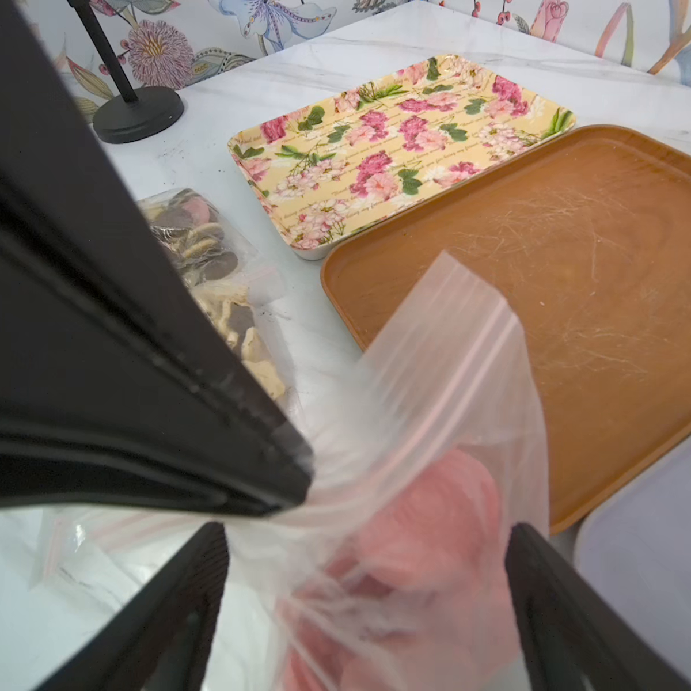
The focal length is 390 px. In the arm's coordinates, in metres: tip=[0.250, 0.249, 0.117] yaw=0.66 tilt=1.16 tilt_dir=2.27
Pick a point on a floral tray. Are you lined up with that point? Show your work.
Floral tray: pixel (362, 154)
Spot straight below the gripper: (390, 608)
Gap right in the image ≈ -0.017 m
Gap up in the image ≈ 0.352 m
Image right, in the arm's axes = (cos(yaw), sin(yaw)) = (cos(0.66), sin(0.66)) = (0.790, 0.613)
Image up, in the arm's axes = (-sin(yaw), cos(yaw)) = (-0.613, 0.790)
Move = gap right × image right + gap up × image up = -0.017 × (0.790, 0.613) + 0.352 × (-0.613, 0.790) = (-0.229, 0.268) m
Goal = tip + move = (0.250, 0.249) + (-0.229, 0.268) = (0.021, 0.517) m
Length of the move = √((-0.229)² + 0.268²) = 0.353 m
Lined up (within 0.02 m)? 0.353 ≥ 0.02, so no
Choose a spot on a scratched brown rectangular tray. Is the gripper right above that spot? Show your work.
Scratched brown rectangular tray: pixel (669, 279)
Spot straight below the gripper: (390, 608)
Gap right in the image ≈ 0.192 m
Gap up in the image ≈ 0.169 m
Image right, in the arm's axes = (cos(yaw), sin(yaw)) = (cos(0.66), sin(0.66)) = (0.790, 0.613)
Image up, in the arm's axes = (-sin(yaw), cos(yaw)) = (-0.613, 0.790)
Move = gap right × image right + gap up × image up = 0.192 × (0.790, 0.613) + 0.169 × (-0.613, 0.790) = (0.048, 0.251) m
Goal = tip + move = (0.250, 0.249) + (0.048, 0.251) = (0.298, 0.500) m
Length of the move = √(0.048² + 0.251²) = 0.256 m
Lined up (within 0.02 m)? 0.256 ≥ 0.02, so no
